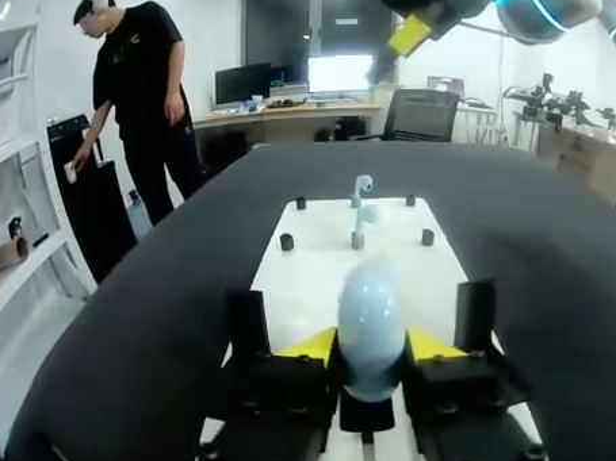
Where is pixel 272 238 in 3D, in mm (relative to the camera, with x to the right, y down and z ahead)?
(-33, 8, 267)

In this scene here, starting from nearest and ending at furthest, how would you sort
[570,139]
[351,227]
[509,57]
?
1. [351,227]
2. [570,139]
3. [509,57]

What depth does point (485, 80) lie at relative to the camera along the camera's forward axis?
2.04 m

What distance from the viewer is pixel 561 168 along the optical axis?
1269 mm

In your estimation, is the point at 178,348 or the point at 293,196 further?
the point at 293,196

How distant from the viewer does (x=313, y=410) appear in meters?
0.07

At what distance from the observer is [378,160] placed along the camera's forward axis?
0.49 metres

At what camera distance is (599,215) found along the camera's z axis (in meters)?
0.23

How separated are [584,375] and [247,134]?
8.862 feet

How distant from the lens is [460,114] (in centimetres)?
211.8

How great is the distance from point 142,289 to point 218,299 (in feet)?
0.28

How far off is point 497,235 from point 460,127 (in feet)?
8.13

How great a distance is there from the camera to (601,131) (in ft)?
2.97

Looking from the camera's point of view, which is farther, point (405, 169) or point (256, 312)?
point (405, 169)

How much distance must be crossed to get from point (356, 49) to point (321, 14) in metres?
0.54

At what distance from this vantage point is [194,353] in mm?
158

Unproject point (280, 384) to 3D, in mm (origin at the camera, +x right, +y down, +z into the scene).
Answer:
(-10, 43, 72)

